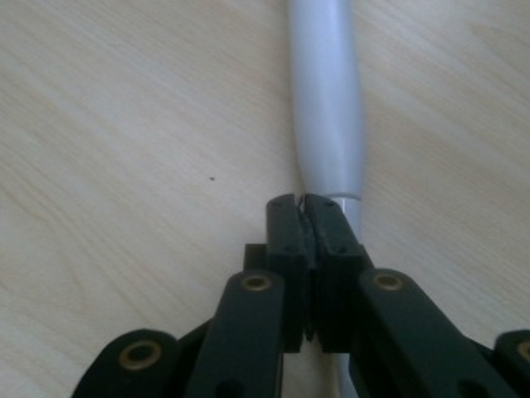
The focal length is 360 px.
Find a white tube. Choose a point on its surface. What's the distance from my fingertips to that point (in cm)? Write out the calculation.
Where the fingertips would meet: pixel (294, 219), depth ≈ 11.2 cm
White tube: pixel (327, 92), depth ≈ 13.3 cm
Forward = object depth - fingertip depth = 13.3 - 11.2 = 2.1 cm
Right of the fingertips ≈ 1.4 cm
Down from the fingertips ≈ -4.6 cm
Total distance = √(forward² + right² + down²) = √(2.1² + 1.4² + (-4.6)²) = 5.2 cm
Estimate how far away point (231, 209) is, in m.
0.129
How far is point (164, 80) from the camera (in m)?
0.146
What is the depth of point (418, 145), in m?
0.144
